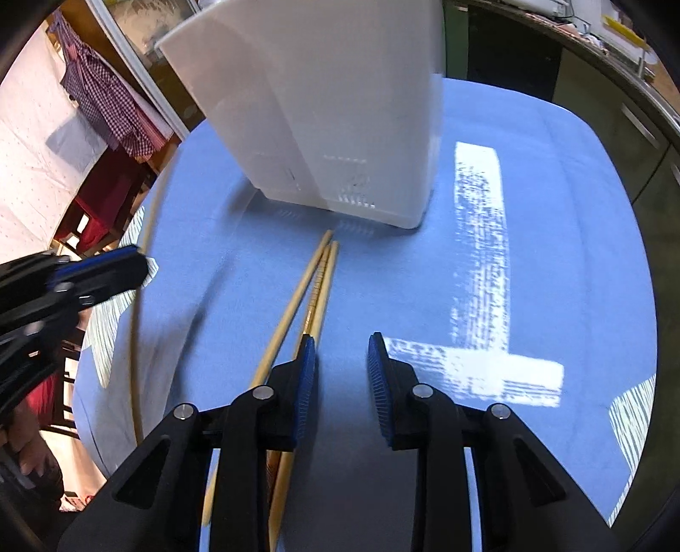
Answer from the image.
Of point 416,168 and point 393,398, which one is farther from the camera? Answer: Point 416,168
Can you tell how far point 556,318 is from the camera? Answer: Roughly 0.121 meters
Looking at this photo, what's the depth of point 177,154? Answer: Roughly 0.314 meters
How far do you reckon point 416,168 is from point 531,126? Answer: Roughly 0.218 meters
